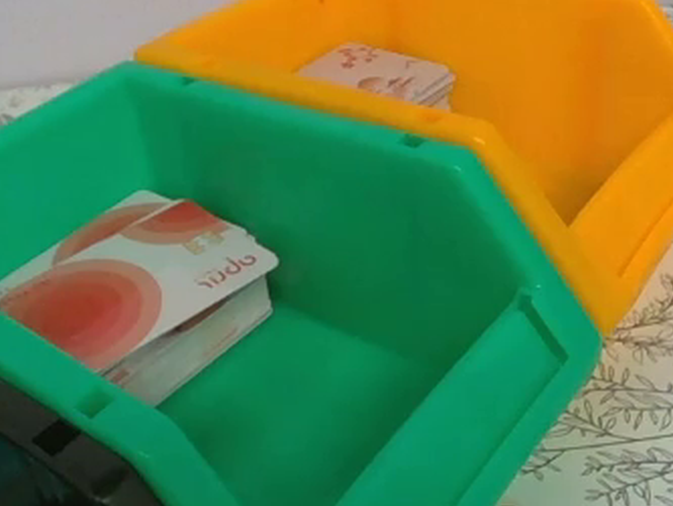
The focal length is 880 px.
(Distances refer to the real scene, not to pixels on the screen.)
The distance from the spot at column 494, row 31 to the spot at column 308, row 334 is 14.2 cm.
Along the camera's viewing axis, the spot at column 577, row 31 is 31.9 cm out.
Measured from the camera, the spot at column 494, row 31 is 34.0 cm away.
